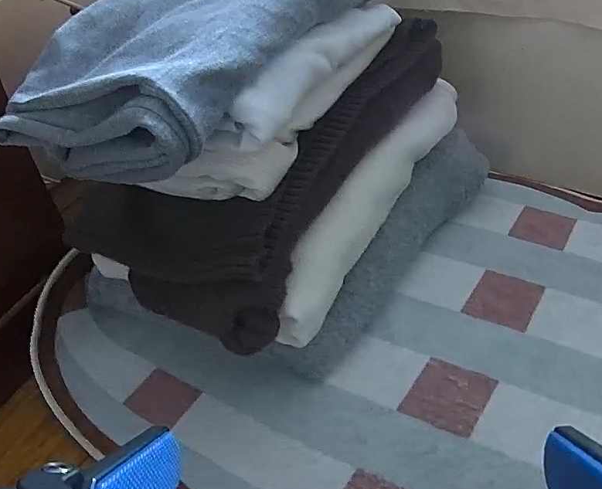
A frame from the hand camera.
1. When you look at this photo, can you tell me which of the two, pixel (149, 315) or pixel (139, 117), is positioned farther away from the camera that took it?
Farther: pixel (149, 315)
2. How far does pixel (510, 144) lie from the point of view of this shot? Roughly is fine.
It's 67 cm away.
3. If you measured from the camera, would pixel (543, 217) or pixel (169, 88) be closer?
Pixel (169, 88) is closer to the camera.
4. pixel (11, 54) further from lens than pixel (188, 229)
Yes.
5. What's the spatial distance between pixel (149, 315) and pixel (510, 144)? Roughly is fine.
roughly 46 cm
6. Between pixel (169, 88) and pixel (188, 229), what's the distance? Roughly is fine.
That's roughly 16 cm.
